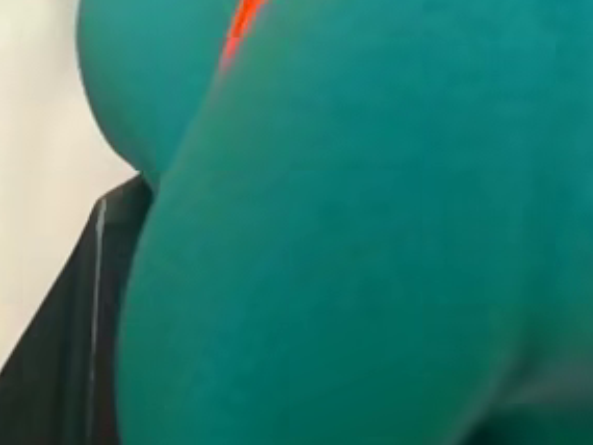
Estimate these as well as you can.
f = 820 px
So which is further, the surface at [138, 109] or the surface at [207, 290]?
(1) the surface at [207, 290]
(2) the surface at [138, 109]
(2)
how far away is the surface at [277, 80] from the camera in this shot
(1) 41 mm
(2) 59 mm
(2)
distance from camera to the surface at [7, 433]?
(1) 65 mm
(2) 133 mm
(1)
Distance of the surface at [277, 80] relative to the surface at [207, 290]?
16 mm
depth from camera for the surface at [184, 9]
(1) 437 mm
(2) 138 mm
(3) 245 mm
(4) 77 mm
(4)
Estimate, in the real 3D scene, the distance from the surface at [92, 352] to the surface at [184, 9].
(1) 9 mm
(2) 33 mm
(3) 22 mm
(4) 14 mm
(2)
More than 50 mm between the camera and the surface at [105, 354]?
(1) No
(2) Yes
(2)
